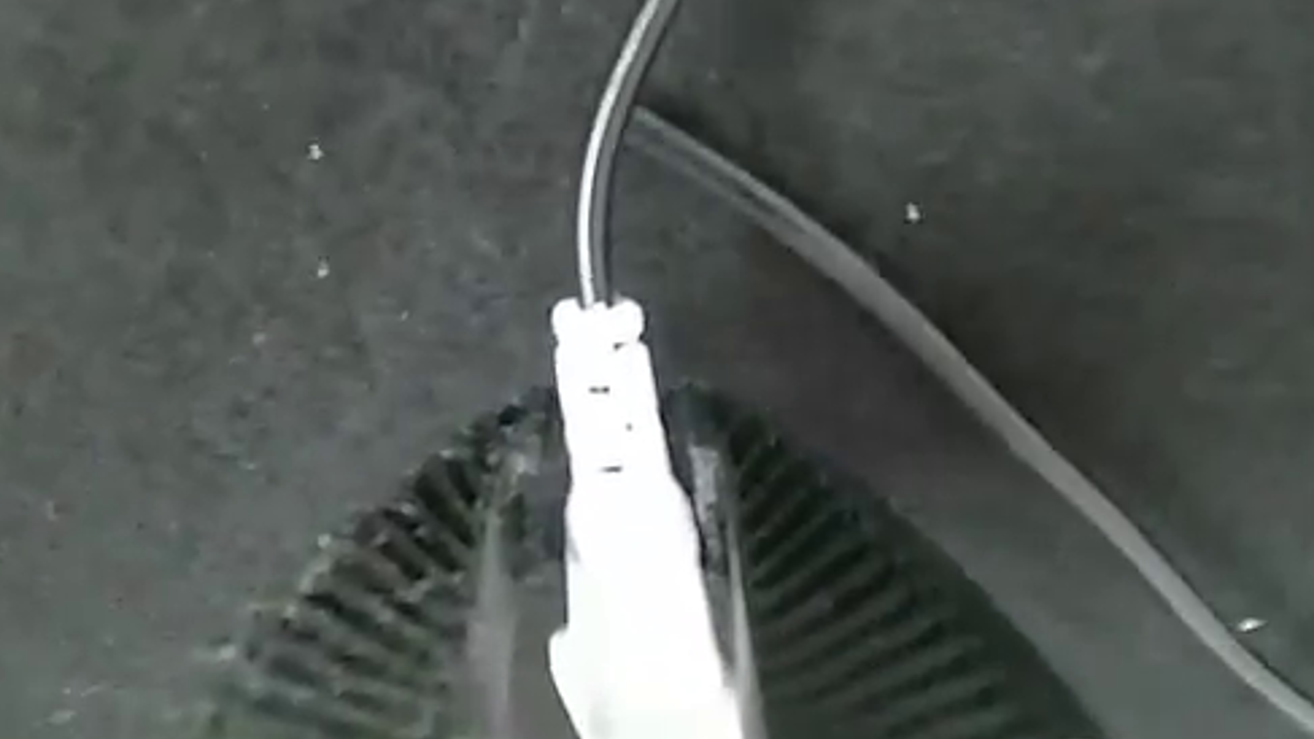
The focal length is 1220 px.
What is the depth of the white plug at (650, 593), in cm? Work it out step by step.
Physical span ≈ 1.4 cm
Opposite edges: (568, 613), (702, 582)
Span in pixels = sqrt((702 - 568)^2 + (613 - 582)^2) = 138 px
Distance = focal length * physical span / span in pixels = 1220 * 1.4 / 138 = 12.4 cm
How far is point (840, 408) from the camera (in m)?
0.143
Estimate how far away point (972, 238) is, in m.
0.131
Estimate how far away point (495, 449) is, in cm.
11.7
